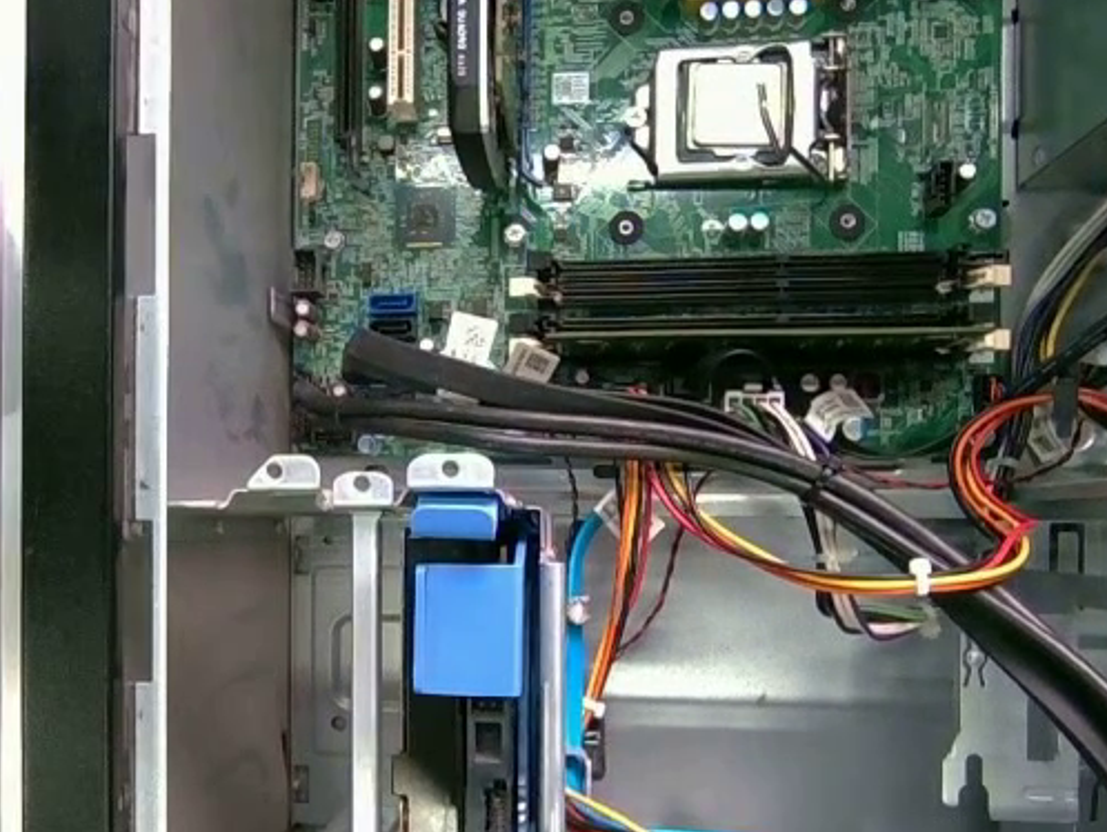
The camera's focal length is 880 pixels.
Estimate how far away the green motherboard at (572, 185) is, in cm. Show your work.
Physical size ≈ 24.4 cm
Edges: (294, 185), (1003, 185)
Apparent size = 1003 − 294 = 709 px
Depth = focal length × physical size / apparent size = 880 × 24.4 / 709 = 30.3 cm
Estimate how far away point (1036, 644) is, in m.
0.206
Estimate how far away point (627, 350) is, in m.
0.289
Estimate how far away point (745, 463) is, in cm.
24.4
